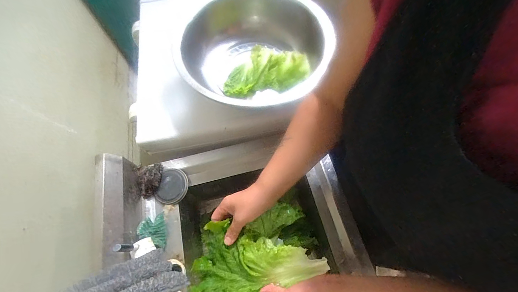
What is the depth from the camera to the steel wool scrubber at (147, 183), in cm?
55.5
